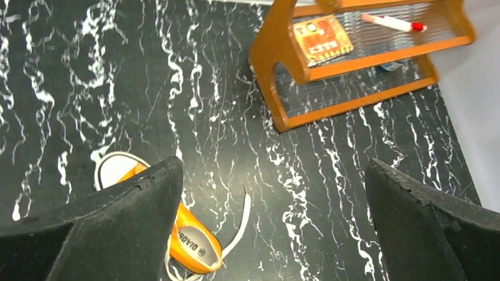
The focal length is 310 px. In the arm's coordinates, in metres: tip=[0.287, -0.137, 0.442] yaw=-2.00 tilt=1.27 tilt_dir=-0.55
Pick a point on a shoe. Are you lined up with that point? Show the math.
Shoe: at (196, 252)
Where the gripper would land if lowered vertically: (187, 216)
Gap right in the image ≈ 0.018 m
Gap up in the image ≈ -0.051 m
Image right, in the arm's axes = (cos(yaw), sin(yaw)) = (cos(-2.00), sin(-2.00)) = (-0.416, -0.909)
Image up, in the arm's axes = (-sin(yaw), cos(yaw)) = (0.909, -0.416)
Move = gap right × image right + gap up × image up = 0.018 × (-0.416, -0.909) + (-0.051) × (0.909, -0.416) = (-0.054, 0.005) m
Target = tip + move = (0.287, -0.137) + (-0.054, 0.005) = (0.233, -0.132) m
Distance to move = √((-0.054)² + 0.005²) = 0.054 m
Lined up (within 0.02 m)? 0.054 ≥ 0.02, so no
